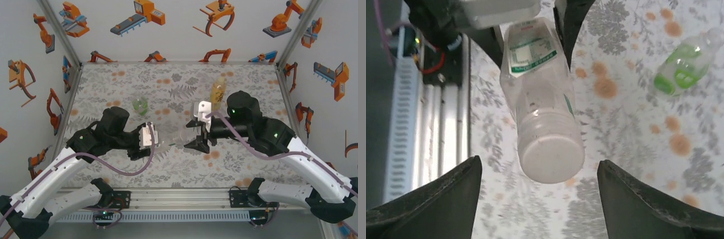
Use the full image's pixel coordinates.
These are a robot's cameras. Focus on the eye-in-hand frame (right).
I'm curious how long the squat green-tinted bottle at 684,66 is. -> The longest side of the squat green-tinted bottle at 684,66 is approximately 0.137 meters.
how wide would u say the squat green-tinted bottle at 684,66 is -> For the squat green-tinted bottle at 684,66, the width is 0.061 meters.
The whitish bottle cap at 549,152 is how far from the camera? -> The whitish bottle cap at 549,152 is at a depth of 0.161 meters.
